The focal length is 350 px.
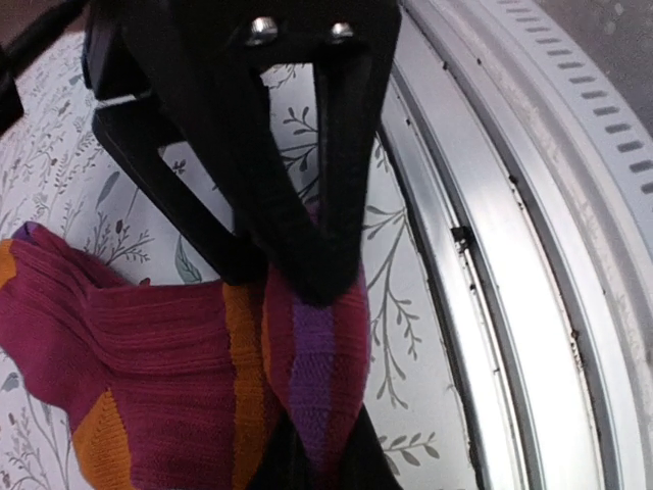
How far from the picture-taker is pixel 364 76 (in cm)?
7.7

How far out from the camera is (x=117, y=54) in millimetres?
66

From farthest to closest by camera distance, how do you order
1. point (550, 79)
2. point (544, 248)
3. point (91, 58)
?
1. point (550, 79)
2. point (544, 248)
3. point (91, 58)

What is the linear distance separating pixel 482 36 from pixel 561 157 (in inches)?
3.39

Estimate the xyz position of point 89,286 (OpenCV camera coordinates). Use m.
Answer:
(-0.105, 0.021, 0.132)

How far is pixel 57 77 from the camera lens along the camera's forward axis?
301 millimetres

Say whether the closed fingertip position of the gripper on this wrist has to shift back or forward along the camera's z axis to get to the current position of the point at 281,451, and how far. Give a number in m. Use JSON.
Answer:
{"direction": "back", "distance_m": 0.028}

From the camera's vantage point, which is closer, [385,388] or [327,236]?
[327,236]

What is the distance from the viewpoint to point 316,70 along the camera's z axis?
0.085 meters

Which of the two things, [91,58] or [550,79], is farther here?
[550,79]

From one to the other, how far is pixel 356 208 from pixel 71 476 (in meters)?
0.185

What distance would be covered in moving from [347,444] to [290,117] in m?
0.141

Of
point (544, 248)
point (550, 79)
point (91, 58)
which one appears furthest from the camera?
point (550, 79)

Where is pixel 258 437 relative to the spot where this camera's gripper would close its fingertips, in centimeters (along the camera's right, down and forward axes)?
(-2.0, 0.9, 0.1)

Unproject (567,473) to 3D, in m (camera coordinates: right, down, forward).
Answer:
(0.080, 0.076, 0.076)

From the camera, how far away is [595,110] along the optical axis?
0.121 meters

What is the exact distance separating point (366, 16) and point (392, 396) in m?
0.108

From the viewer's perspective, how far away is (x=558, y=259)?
0.105 metres

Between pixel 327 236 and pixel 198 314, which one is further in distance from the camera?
pixel 198 314

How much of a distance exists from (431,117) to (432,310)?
3.30 inches

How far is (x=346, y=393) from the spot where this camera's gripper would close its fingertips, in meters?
0.025

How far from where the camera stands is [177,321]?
0.389 ft

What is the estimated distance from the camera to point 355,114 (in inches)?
3.16

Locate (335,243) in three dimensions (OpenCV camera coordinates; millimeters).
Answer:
(3, 1, 83)

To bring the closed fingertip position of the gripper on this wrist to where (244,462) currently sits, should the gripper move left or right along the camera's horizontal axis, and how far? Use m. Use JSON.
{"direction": "left", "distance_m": 0.025}

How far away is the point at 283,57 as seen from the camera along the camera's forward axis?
0.068 meters
